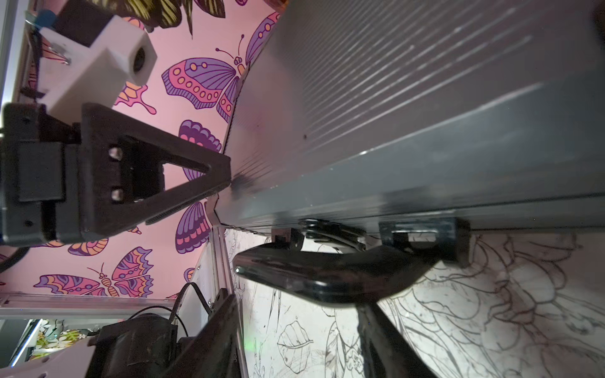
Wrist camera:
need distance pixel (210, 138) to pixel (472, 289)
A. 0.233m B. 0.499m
B

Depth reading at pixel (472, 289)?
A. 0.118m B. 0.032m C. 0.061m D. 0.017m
A

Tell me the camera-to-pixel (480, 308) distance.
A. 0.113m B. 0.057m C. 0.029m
A

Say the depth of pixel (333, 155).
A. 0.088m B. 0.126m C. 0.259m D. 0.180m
A

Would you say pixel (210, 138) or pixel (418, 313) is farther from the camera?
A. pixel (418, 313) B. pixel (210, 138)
B

